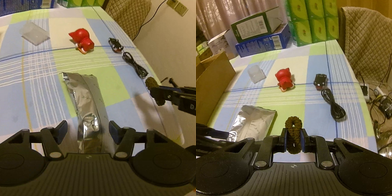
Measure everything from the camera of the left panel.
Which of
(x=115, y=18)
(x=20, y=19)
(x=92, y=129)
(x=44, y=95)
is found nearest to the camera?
(x=92, y=129)

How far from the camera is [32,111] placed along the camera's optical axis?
17.5 cm

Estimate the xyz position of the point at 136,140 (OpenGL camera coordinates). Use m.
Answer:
(0.034, -0.037, -0.090)

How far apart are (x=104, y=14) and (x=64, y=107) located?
1.600 feet

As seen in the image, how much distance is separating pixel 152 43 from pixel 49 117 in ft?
3.03

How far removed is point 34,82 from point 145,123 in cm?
26.4

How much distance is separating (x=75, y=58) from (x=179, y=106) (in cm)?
24.0

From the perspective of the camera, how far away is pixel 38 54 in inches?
8.91

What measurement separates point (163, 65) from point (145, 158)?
0.90 meters

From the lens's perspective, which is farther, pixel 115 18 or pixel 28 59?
pixel 115 18

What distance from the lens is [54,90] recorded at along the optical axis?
0.21 m

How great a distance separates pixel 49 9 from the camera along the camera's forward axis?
319mm

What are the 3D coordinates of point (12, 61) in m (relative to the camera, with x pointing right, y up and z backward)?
(-0.195, 0.082, -0.192)

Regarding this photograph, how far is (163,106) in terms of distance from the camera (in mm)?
302

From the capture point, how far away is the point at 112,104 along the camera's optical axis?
240 millimetres

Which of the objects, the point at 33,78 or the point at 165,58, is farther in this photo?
the point at 165,58

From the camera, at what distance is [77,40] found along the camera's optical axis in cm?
25.8

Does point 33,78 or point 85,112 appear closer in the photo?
point 85,112

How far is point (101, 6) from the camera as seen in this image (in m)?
0.48

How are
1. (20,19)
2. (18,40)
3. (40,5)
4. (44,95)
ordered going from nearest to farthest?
(44,95) → (18,40) → (20,19) → (40,5)

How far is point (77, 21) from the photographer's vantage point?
33.4cm

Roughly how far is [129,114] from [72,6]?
1.623 feet

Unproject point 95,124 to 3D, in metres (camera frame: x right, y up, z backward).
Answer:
(-0.003, -0.033, -0.137)
